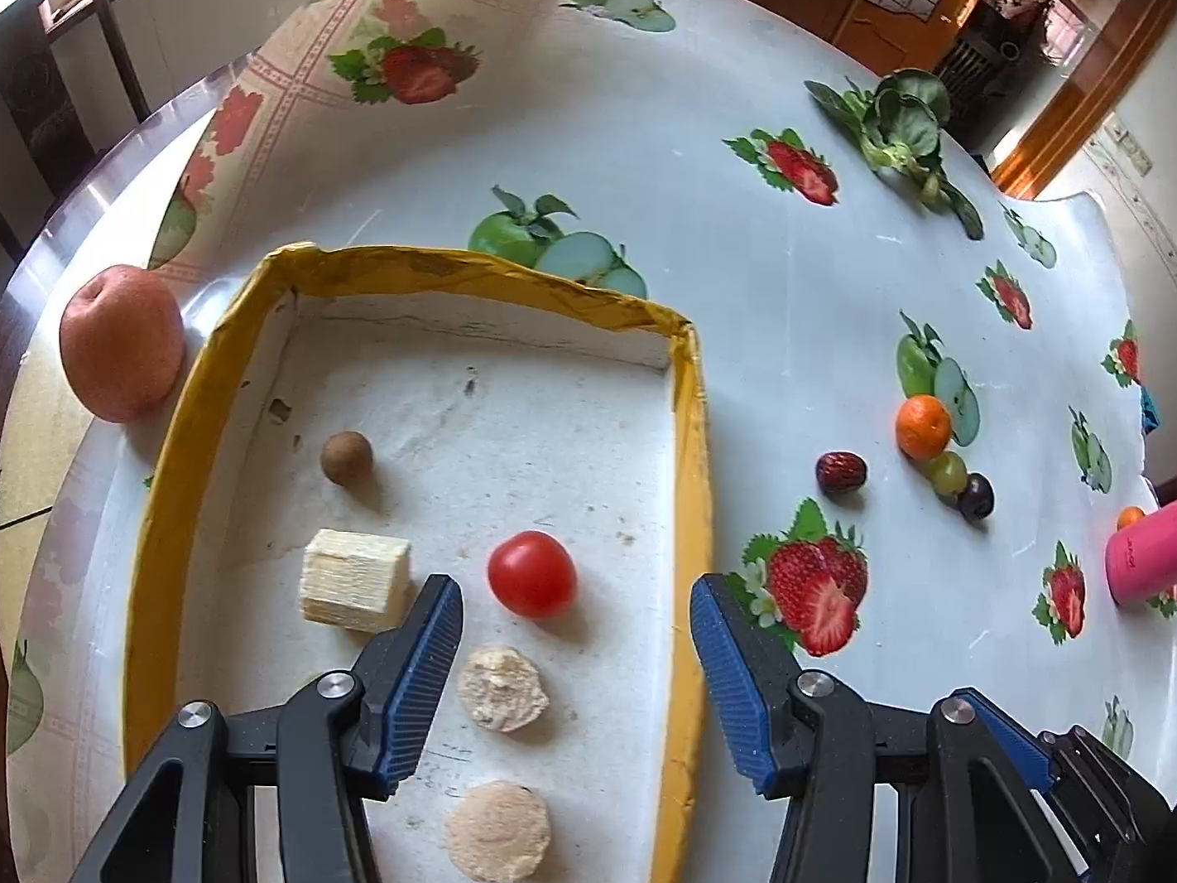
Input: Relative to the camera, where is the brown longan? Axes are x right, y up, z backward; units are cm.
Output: (-8.3, -0.2, -17.4)
